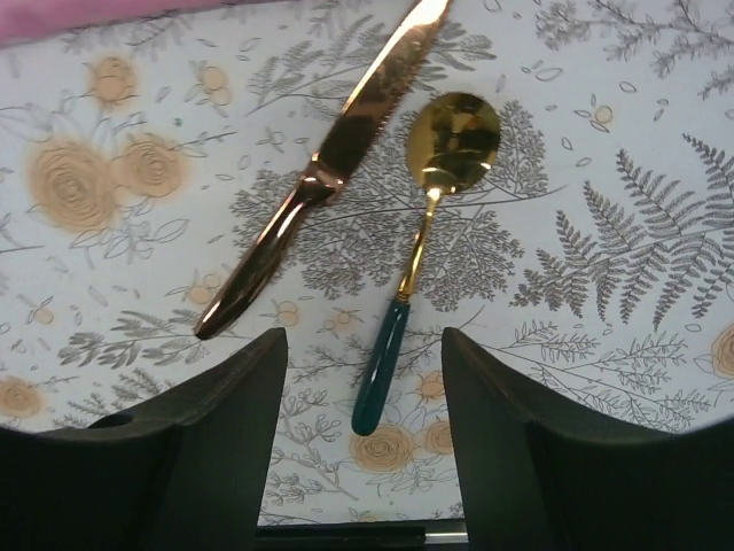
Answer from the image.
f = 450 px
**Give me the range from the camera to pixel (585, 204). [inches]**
Around 8.6 inches.

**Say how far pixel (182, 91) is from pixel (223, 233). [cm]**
Approximately 6.7 centimeters.

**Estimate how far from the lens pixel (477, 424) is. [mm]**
Around 101 millimeters.

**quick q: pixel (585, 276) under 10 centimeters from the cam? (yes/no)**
No.

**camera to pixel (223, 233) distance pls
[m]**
0.225 meters.

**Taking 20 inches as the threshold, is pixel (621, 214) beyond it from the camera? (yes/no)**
No.

